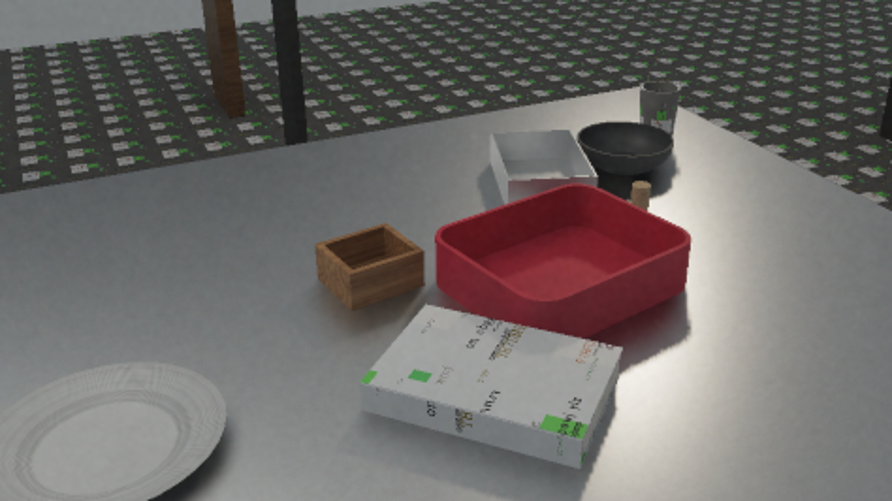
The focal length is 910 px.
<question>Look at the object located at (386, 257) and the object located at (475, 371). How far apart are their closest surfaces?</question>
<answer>73 millimetres</answer>
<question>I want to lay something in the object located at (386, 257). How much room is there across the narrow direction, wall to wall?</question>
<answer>66 millimetres</answer>
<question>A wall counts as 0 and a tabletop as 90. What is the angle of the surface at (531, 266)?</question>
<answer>90 deg</answer>
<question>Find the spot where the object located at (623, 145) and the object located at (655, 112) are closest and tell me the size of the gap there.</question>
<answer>11 millimetres</answer>
